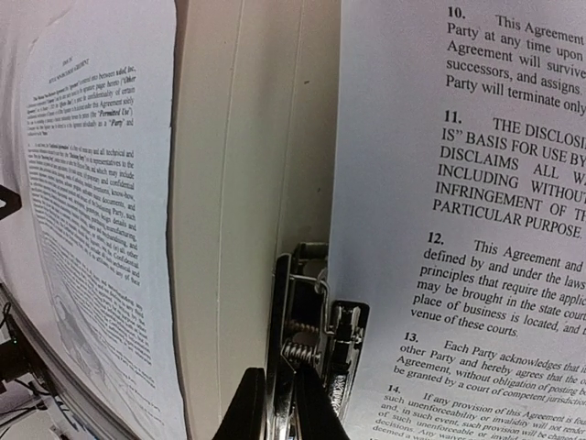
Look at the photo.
> What's the distance to the surface at column 70, row 216 from the camera position?
The distance between the lens and the surface at column 70, row 216 is 16.6 cm.
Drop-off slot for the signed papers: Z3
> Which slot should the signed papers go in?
The signed papers should go in slot Z3.
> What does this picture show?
Two printed pages of an agreement lie on a pale surface, with a metal spring mechanism between them and dark gripper fingers at the bottom edge.
> Compare the depth of the surface at column 466, row 346 and the surface at column 128, row 300; which is closer to the camera?
Between the surface at column 466, row 346 and the surface at column 128, row 300, the one closer to the camera is the surface at column 466, row 346.
> Is the surface at column 170, row 398 nearer the camera than the point at column 307, row 330 is?
nope
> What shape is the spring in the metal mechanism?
It is a coil, wound in a spiral.
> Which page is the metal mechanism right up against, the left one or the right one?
It is right up against the page on the right.
> the depth at the surface at column 301, row 402?
The range from the camera to the surface at column 301, row 402 is 7.3 cm.
